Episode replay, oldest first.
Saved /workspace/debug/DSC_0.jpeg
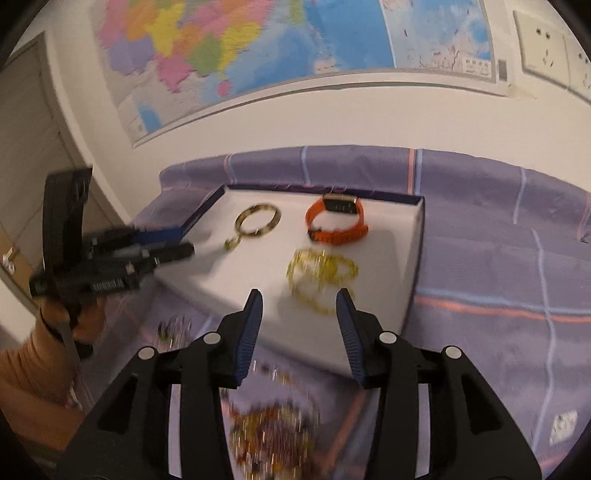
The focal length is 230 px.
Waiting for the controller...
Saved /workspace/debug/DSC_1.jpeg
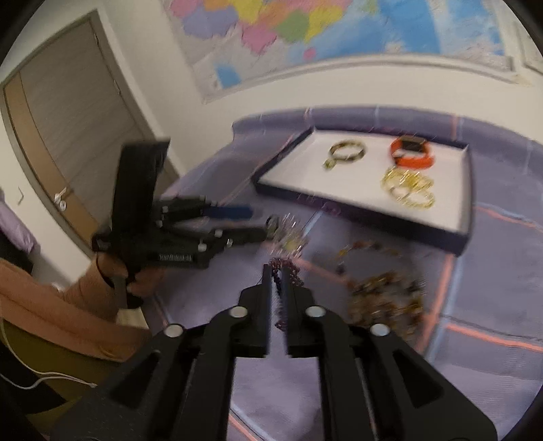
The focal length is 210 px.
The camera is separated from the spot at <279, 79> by 17.6 inches.
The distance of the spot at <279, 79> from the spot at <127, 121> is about 48.0 inches.
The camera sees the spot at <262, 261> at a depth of 9.0 inches.
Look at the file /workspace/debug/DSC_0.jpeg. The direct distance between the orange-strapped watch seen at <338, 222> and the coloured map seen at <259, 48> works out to 11.1 inches.
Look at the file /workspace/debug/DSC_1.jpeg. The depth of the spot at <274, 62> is 16.2 inches.
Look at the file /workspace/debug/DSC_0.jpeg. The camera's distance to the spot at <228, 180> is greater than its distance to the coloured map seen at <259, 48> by 7.7 inches.
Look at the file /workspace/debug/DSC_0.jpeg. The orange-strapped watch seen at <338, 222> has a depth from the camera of 10.1 inches.
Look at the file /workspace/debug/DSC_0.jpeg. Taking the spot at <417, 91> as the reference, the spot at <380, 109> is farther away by 1.7 inches.
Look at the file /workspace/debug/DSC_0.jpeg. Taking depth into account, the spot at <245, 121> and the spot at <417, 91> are 11.3 inches apart.
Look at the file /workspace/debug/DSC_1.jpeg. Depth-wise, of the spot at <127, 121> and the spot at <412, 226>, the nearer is the spot at <412, 226>.
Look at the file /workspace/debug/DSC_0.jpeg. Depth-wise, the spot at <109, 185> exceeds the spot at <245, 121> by 26.8 inches.
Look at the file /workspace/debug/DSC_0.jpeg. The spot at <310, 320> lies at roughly 7.2 inches from the camera.
